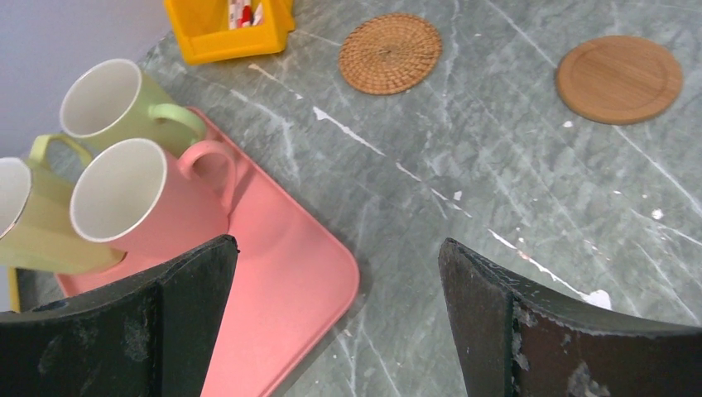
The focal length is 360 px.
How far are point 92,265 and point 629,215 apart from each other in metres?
0.45

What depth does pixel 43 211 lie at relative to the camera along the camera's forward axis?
26.9 cm

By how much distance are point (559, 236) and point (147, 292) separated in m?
0.28

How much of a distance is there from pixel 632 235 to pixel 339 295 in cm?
22.3

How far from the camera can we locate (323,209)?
32.8 cm

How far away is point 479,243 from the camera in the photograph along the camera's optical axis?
28.3 cm

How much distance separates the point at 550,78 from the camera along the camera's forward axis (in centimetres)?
32.2

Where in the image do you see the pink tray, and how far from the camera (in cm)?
(281, 289), 30.5 cm

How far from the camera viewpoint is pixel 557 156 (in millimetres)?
293

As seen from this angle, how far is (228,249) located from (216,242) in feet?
0.03

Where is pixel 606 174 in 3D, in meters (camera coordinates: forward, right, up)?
(0.279, 0.202, 0.021)

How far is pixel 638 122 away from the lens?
0.29 m

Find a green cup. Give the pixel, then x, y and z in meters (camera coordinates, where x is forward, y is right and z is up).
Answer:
(116,103), at (0.336, -0.222, 0.092)

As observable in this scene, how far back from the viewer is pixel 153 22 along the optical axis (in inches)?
18.73

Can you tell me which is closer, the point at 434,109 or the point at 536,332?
the point at 536,332

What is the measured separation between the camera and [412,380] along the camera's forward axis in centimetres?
25.8

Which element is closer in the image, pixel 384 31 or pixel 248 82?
pixel 384 31

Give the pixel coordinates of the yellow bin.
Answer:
(223, 29)

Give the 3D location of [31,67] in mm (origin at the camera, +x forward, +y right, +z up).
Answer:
(416, -374, 157)

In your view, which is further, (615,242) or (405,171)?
(405,171)
